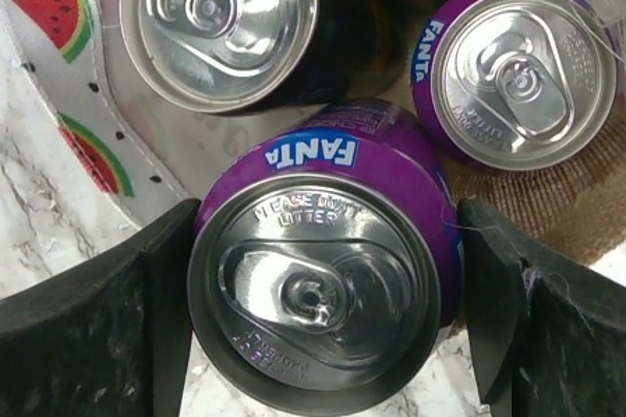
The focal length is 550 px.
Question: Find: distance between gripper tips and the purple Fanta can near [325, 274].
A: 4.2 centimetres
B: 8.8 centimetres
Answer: A

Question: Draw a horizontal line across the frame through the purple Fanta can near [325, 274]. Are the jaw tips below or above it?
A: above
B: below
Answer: A

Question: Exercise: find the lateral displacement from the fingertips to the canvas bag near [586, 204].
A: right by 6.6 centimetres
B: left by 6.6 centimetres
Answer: A

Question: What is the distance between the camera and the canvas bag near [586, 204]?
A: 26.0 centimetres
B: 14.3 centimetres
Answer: B

